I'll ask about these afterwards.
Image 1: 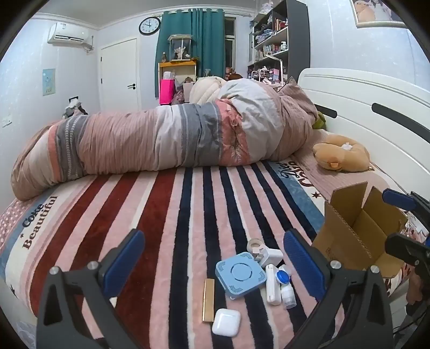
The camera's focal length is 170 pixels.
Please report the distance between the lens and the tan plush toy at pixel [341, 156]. 48.5 cm
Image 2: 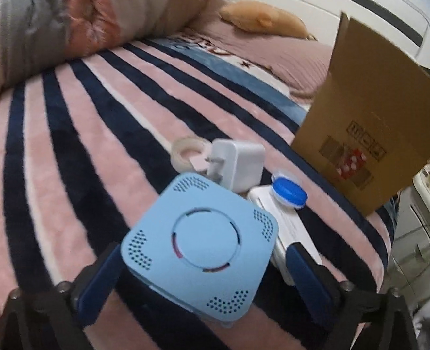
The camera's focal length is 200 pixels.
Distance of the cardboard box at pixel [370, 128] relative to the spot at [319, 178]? 8.5 cm
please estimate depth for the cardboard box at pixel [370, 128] 14.9 cm
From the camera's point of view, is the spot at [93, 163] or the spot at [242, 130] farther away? The spot at [242, 130]
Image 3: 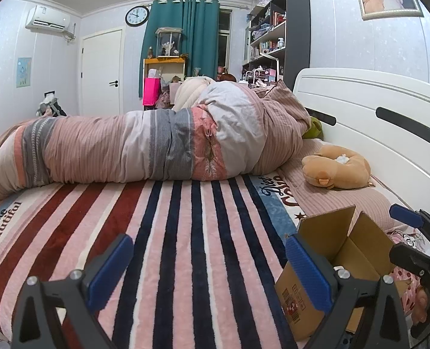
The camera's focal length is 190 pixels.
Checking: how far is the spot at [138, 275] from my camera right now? 31.3 cm
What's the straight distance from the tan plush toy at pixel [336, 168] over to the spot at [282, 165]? 28.9 cm
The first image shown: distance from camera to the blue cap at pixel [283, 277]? 25.2 cm
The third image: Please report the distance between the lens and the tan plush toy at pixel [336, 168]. 52.3 cm
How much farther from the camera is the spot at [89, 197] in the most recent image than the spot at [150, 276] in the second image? 43.2 cm
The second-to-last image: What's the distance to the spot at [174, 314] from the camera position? 9.9 cm
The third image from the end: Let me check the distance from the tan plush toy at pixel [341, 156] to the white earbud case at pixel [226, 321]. 63.6 cm
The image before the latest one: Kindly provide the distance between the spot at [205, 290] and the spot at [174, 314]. 3.3 cm
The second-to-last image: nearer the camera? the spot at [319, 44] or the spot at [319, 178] The spot at [319, 178]
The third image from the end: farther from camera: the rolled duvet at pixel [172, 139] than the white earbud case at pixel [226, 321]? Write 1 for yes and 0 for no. 1
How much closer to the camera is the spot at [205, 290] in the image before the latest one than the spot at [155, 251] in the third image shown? 28.6 cm
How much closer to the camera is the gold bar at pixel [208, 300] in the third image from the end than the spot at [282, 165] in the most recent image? 56.0 cm
